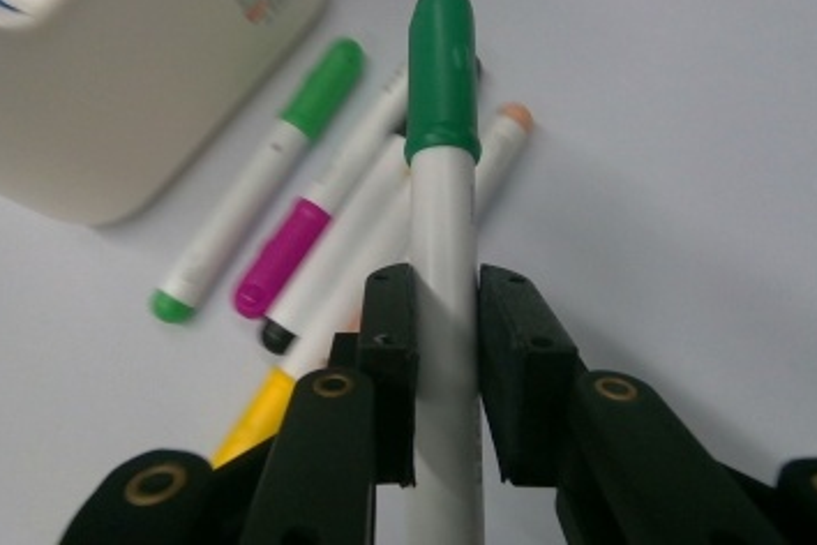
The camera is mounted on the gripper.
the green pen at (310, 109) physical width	0.6in
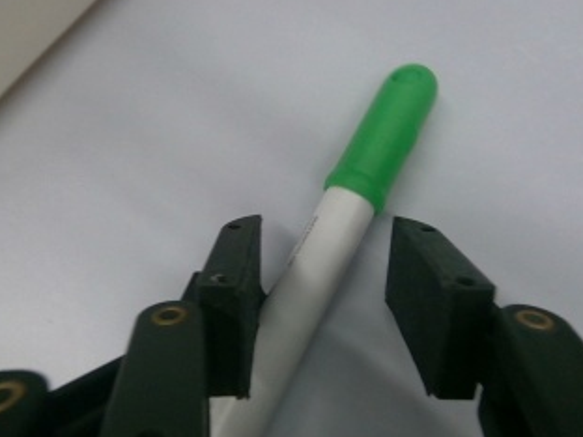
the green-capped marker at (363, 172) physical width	0.6in
